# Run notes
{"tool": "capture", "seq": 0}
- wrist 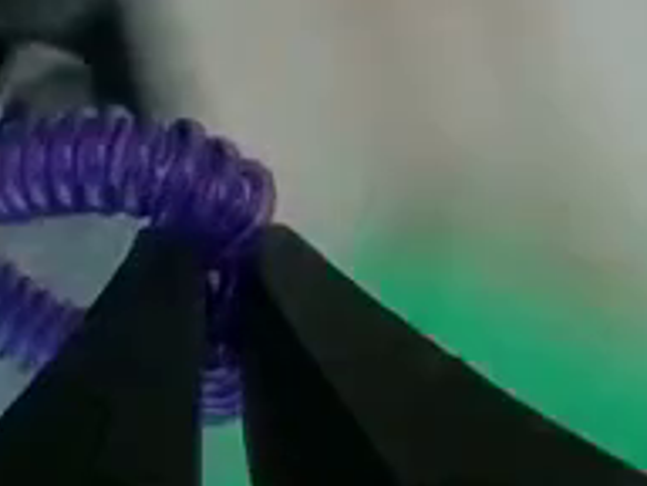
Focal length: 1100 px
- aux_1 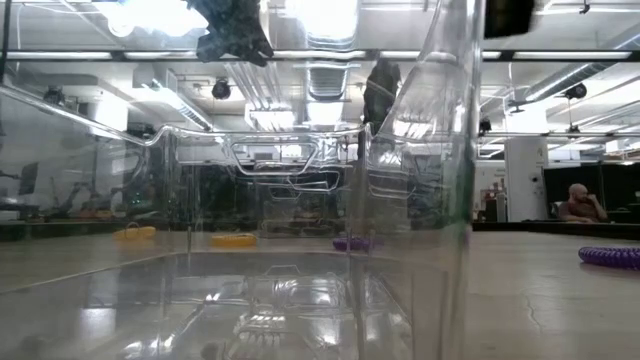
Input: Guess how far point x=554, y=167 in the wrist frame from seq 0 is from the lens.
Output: 12.4 inches
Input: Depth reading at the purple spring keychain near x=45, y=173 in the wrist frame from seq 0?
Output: 4.2 inches
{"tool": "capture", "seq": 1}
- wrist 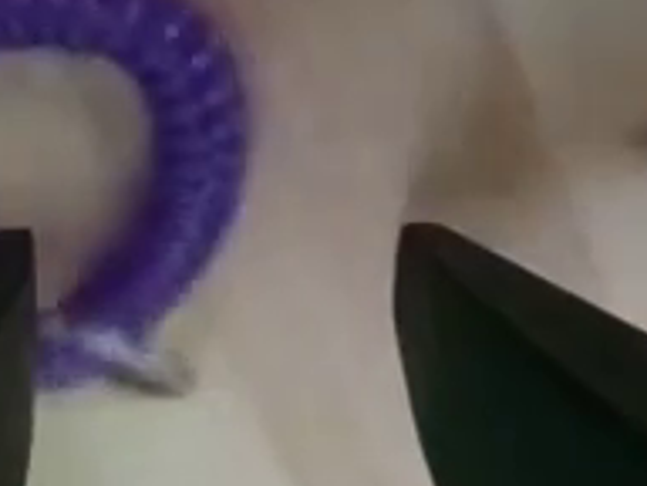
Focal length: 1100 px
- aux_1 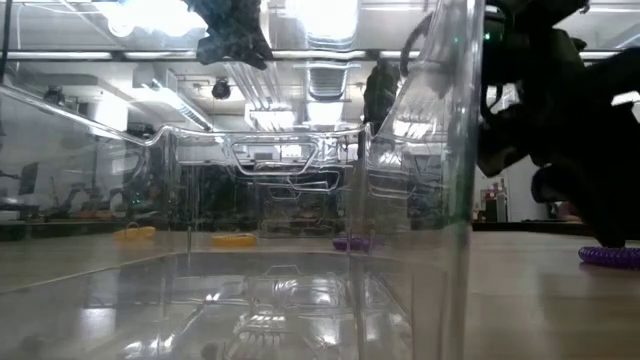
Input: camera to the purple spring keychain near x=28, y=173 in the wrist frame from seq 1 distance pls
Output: 4.8 inches
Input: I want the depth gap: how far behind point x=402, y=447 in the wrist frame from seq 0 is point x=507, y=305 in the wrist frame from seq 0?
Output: 10.6 inches
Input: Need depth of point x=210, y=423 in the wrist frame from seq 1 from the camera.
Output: 5.5 inches
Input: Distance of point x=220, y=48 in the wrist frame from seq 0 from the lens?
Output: 14.3 inches
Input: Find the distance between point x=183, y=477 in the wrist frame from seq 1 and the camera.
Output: 5.8 inches
